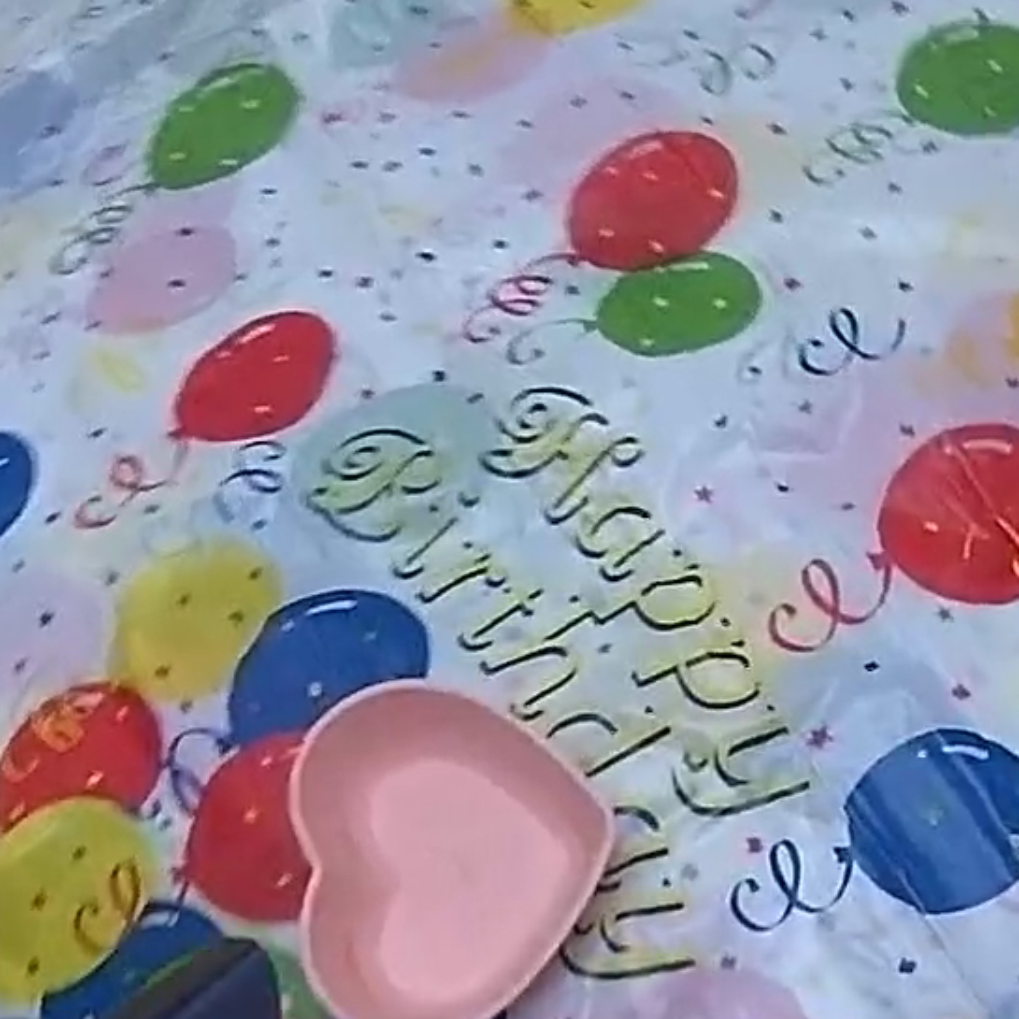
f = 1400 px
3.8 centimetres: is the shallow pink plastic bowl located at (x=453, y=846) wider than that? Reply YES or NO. YES
